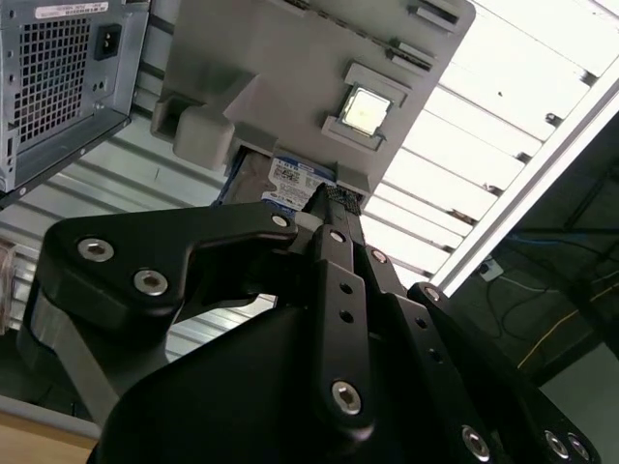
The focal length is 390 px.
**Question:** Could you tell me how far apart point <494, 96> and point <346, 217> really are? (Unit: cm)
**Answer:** 26.9 cm

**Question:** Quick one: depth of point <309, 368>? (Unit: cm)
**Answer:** 6.7 cm

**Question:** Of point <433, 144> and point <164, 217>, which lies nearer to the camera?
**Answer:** Point <164, 217>

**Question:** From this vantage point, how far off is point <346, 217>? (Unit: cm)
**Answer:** 14.6 cm

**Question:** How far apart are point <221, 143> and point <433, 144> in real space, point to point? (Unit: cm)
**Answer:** 22.4 cm

